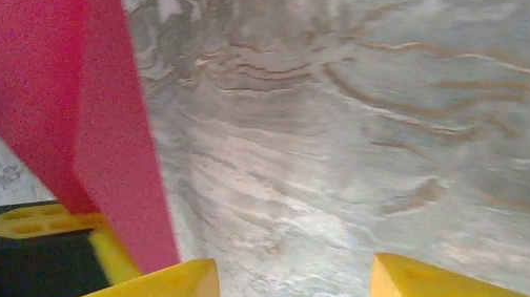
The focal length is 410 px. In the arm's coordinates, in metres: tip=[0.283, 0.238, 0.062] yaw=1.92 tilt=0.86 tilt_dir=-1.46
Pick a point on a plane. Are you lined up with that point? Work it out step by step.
Plane: pixel (63, 79)
Spot straight below the gripper: (411, 209)
Error right in the picture ≈ -0.108 m
Error up in the picture ≈ 0.036 m
Picture right, in the arm's axes = (cos(yaw), sin(yaw)) = (cos(1.92), sin(1.92)) = (-0.342, 0.940)
Picture up, in the arm's axes = (-sin(yaw), cos(yaw)) = (-0.940, -0.342)
Move = error right * picture right + error up * picture up = -0.108 * (-0.342, 0.940) + 0.036 * (-0.940, -0.342) = (0.003, -0.114) m
New position = tip + move = (0.283, 0.238) + (0.003, -0.114) = (0.286, 0.124) m
Distance to move = sqrt(0.003^2 + (-0.114)^2) = 0.114 m
Lined up (within 0.02 m)? 0.114 >= 0.02, so no
